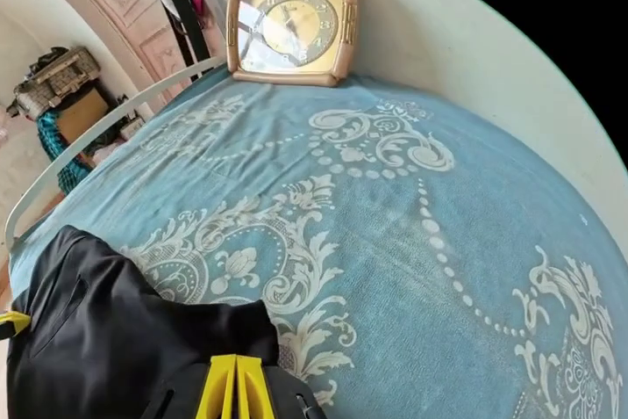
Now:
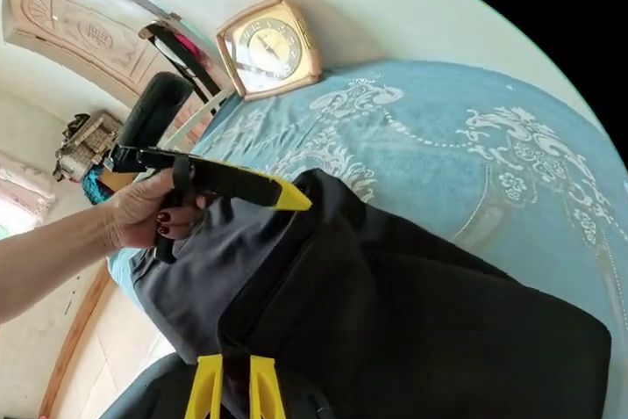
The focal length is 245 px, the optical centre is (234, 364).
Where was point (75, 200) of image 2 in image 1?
[27, 140]
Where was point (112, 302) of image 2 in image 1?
hidden
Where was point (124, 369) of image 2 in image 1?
hidden
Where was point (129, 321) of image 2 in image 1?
hidden
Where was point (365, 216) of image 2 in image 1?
out of view
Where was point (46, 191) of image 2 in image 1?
out of view
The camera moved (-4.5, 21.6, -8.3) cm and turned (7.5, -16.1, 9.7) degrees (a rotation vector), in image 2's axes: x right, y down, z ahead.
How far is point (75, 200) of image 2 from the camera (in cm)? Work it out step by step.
In image 1: (27, 140)
Lens distortion: too large to triangulate
Depth by eye: about 170.2 cm
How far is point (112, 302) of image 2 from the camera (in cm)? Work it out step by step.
In image 1: hidden, so can't triangulate
Depth by eye: about 198.6 cm
